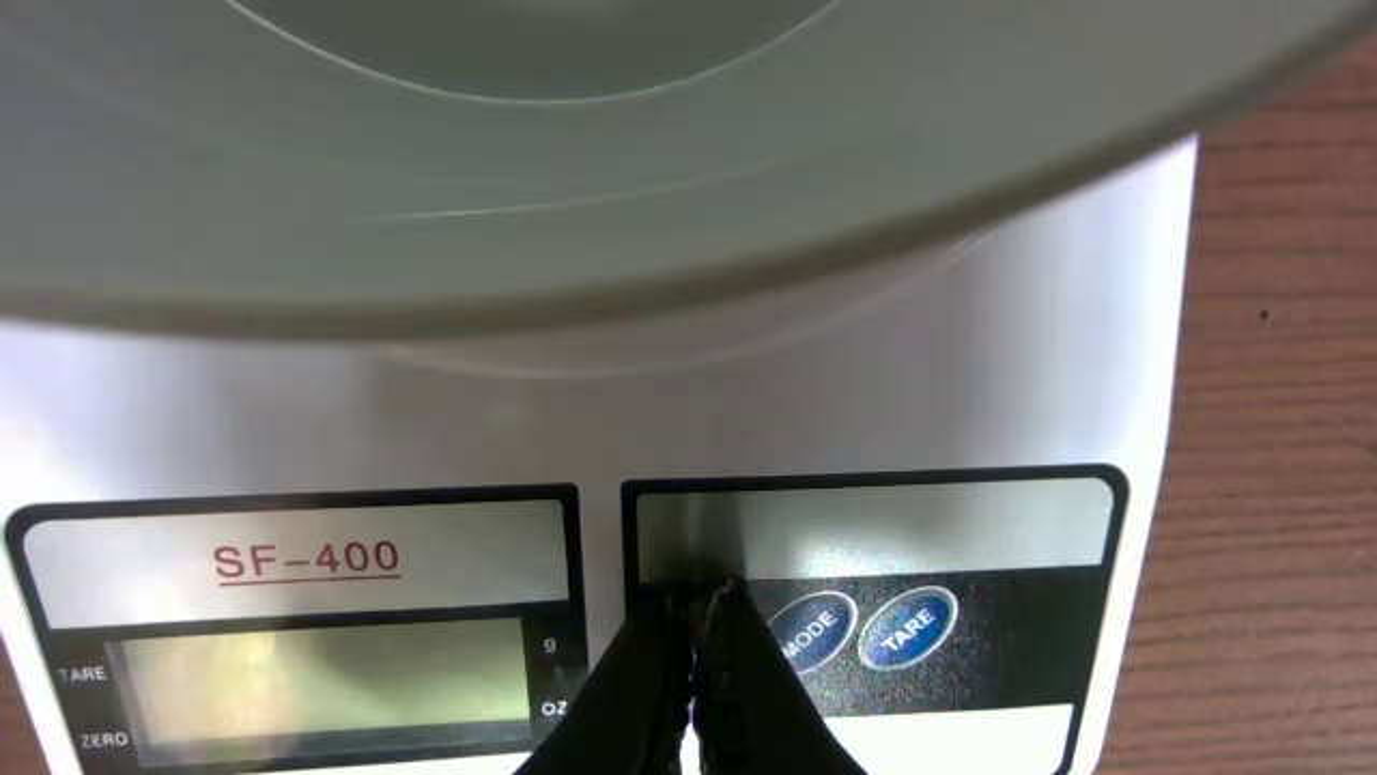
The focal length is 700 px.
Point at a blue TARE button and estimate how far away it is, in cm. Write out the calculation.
Position in the image: (906, 631)
Endpoints: (861, 660), (954, 598)
Apparent size = √((954 − 861)² + (660 − 598)²) = 112 px
Physical size ≈ 1.6 cm
Distance from the camera = focal length × physical size ÷ apparent size = 700 × 1.6 ÷ 112 = 10.0 cm
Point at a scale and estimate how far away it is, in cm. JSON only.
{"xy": [747, 334], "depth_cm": 8.3}
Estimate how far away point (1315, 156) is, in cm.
11.0
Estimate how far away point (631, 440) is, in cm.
8.6
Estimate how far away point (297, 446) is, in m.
0.083
